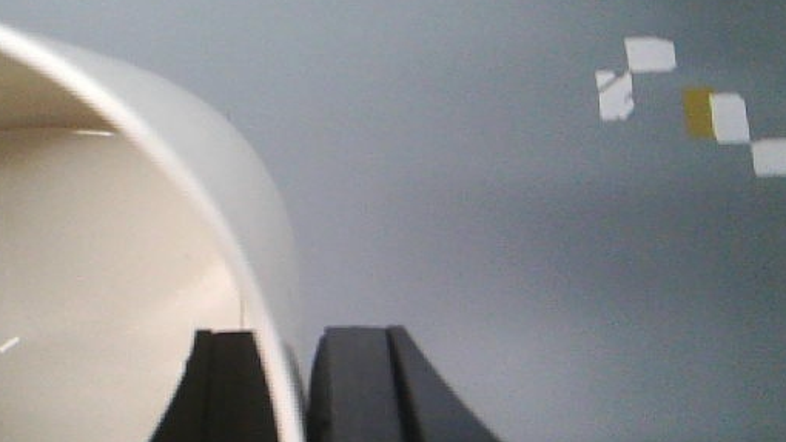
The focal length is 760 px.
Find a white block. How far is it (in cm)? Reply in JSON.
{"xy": [649, 54], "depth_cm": 114.7}
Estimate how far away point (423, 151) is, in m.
1.126
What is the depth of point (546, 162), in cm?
111.0
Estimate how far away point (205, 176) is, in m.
0.101
